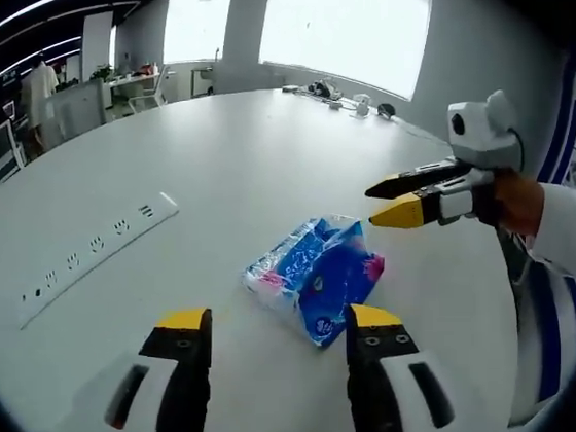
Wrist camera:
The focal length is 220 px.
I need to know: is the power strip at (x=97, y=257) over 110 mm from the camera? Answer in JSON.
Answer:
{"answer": true}
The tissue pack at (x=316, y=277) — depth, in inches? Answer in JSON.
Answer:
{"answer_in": 7.6}
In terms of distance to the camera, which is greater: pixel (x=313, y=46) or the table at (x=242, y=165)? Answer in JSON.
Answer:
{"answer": "pixel (x=313, y=46)"}
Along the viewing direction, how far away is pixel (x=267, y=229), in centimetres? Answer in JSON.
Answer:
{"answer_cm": 26.1}
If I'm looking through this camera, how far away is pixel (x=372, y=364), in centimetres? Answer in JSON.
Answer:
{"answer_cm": 6.2}
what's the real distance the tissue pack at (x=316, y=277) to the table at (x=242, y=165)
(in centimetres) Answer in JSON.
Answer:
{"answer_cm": 25.3}
